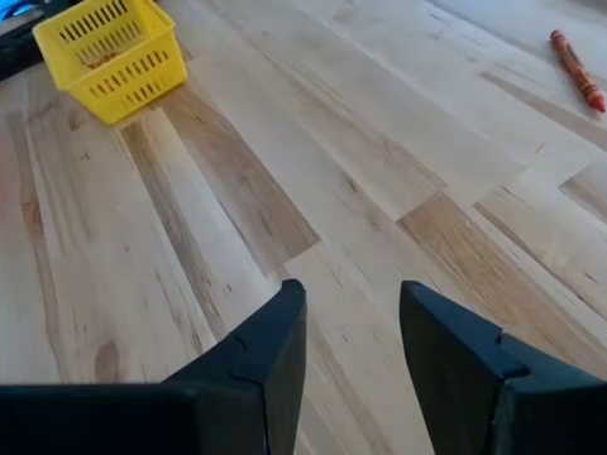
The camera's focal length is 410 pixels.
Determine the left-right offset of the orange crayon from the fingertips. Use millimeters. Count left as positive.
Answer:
-175
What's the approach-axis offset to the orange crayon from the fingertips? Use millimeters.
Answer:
194
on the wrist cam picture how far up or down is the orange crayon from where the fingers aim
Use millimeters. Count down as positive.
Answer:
-42
